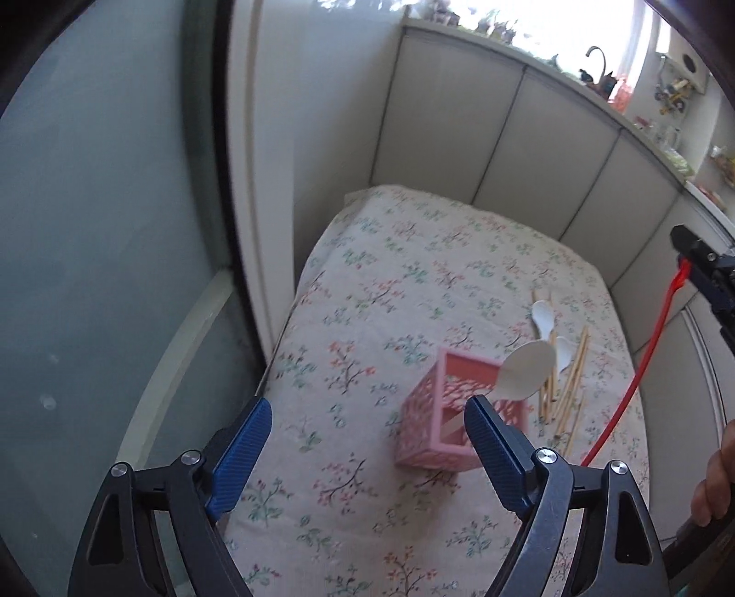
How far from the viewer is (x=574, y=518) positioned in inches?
8.33

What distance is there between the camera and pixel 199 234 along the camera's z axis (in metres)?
0.141

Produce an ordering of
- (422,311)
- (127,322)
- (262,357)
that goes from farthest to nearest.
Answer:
(422,311) > (262,357) > (127,322)

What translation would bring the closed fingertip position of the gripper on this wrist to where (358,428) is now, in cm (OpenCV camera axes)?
(-1.0, 6.4, 12.1)

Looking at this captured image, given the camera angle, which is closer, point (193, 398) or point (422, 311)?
point (193, 398)

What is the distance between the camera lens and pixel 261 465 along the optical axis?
0.211 meters

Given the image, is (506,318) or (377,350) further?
(506,318)

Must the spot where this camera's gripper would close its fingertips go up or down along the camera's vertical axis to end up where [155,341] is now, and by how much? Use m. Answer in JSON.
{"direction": "up", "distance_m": 0.025}

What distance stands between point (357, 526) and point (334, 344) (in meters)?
0.183

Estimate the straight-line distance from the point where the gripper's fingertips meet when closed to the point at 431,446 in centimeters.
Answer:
6.2

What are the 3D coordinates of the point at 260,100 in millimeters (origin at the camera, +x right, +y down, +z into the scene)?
(-57, -116, 106)

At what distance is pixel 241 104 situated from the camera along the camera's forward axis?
0.095m

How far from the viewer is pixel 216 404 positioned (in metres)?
0.203

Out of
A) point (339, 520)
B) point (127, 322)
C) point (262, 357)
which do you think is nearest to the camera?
point (127, 322)

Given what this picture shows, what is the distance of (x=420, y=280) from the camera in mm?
388

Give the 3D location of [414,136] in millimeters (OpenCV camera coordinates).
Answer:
(159, -654, 829)

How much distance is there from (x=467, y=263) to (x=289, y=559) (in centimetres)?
45.7

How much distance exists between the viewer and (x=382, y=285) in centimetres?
36.7

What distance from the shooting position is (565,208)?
823 millimetres

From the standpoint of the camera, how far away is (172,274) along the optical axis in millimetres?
127

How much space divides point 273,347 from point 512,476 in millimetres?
253

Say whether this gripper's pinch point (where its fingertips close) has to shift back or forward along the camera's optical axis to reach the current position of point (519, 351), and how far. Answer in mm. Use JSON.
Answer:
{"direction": "forward", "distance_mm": 60}

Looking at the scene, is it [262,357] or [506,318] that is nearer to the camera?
[262,357]

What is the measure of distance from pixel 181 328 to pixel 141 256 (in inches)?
2.21

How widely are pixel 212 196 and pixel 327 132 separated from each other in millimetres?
484

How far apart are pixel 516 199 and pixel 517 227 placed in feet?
1.592

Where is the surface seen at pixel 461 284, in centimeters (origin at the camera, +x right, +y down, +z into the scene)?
(13.6, -5.6, 40.1)
